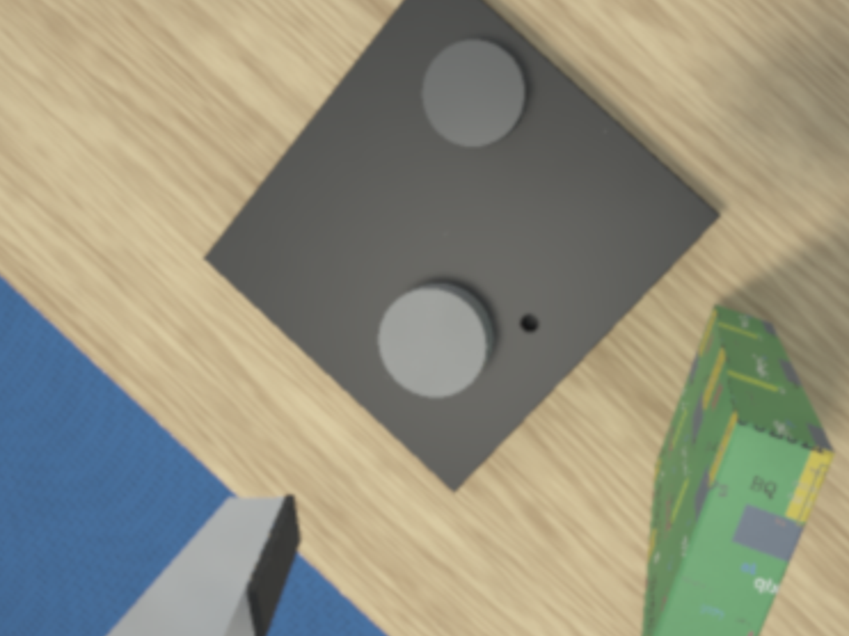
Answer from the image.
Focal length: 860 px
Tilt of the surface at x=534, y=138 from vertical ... 90°
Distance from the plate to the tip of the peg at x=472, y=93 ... 0.6 cm
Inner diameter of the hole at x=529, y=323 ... 0.7 cm
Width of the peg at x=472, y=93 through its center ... 3.3 cm
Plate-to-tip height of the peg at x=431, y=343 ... 1.1 cm
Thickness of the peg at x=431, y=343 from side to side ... 3.7 cm
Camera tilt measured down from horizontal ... 69°
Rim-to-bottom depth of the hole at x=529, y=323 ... 1.0 cm
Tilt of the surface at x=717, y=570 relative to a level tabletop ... 0°
